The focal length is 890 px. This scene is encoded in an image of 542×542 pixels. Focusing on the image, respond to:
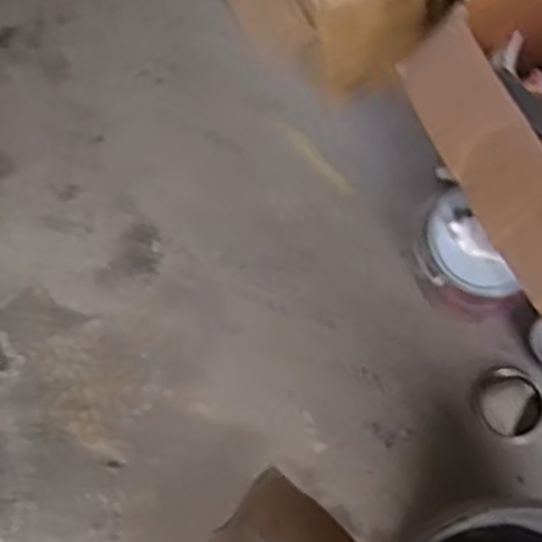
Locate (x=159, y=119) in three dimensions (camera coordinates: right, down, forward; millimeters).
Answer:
(-180, -246, 1440)

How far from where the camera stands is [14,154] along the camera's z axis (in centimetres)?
144.7

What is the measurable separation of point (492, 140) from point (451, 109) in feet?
0.235

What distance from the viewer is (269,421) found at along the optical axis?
1282 mm

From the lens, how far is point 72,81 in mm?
1492

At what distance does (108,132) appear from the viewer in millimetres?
1448

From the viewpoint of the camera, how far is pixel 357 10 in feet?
3.825

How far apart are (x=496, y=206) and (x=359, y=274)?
0.313m

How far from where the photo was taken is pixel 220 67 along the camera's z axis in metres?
1.440

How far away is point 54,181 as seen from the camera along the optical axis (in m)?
1.426

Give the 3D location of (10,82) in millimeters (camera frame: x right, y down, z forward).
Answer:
(-435, -317, 1500)

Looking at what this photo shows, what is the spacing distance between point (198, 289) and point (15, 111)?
446 millimetres

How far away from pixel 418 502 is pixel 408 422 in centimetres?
10.7

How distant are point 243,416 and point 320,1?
23.07 inches

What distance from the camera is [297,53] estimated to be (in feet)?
4.620

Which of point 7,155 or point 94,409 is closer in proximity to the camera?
point 94,409

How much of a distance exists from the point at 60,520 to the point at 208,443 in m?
0.219

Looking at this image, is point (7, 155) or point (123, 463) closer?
point (123, 463)

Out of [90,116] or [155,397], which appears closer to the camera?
[155,397]

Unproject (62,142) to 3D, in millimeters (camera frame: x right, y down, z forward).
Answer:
(-335, -209, 1449)

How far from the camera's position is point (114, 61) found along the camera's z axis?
1.496m
